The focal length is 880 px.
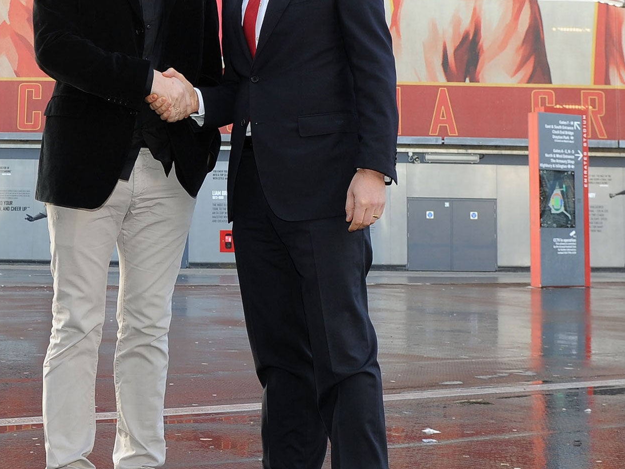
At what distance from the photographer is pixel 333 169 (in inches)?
95.9

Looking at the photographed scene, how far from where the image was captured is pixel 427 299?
12.0 meters

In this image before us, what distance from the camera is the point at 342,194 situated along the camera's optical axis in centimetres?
242

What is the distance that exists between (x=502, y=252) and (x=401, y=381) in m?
18.8

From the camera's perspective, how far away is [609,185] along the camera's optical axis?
2397cm

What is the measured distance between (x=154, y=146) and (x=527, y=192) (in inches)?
886

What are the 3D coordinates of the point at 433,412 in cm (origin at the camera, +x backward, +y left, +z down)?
(-428, -57, 84)

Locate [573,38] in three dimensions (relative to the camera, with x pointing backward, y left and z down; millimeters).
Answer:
(-23953, -7023, -5291)

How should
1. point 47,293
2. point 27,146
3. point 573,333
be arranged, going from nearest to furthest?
point 573,333
point 47,293
point 27,146

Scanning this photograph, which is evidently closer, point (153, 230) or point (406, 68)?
point (153, 230)

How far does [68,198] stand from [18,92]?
849 inches

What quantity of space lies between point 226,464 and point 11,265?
66.2 feet

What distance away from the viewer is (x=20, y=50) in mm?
22645

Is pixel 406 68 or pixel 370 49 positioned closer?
pixel 370 49

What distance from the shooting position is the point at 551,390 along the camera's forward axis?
496 centimetres

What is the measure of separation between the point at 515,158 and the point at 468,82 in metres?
2.37

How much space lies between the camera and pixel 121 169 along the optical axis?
247 centimetres

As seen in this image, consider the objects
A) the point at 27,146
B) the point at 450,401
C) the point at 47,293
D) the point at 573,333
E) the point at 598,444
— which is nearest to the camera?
the point at 598,444

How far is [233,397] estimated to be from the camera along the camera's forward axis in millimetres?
4588

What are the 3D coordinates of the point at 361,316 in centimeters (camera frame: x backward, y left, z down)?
(-240, -13, 22)

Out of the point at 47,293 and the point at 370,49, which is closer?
the point at 370,49

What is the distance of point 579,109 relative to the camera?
23.8 meters

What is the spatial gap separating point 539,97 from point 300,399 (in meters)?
22.3
